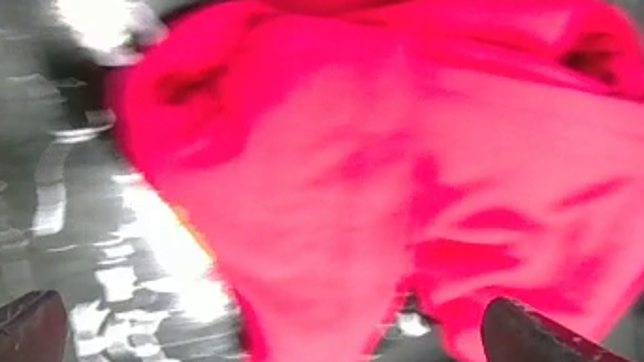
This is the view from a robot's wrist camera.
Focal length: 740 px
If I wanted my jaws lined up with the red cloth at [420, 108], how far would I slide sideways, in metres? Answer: right 0.050 m
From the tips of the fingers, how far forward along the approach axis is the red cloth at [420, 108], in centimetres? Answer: about 11.9 cm
